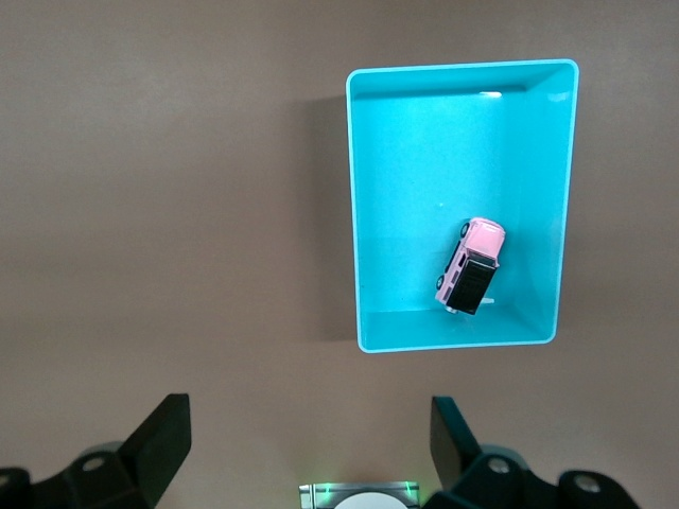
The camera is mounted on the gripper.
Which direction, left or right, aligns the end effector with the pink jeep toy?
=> right
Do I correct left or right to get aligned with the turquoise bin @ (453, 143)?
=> right
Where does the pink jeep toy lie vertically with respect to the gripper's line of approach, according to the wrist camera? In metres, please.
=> 0.008 metres up
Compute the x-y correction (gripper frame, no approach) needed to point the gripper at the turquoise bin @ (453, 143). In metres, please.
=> 0.157 metres right / 0.161 metres up
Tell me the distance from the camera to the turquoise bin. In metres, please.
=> approx. 0.524 metres
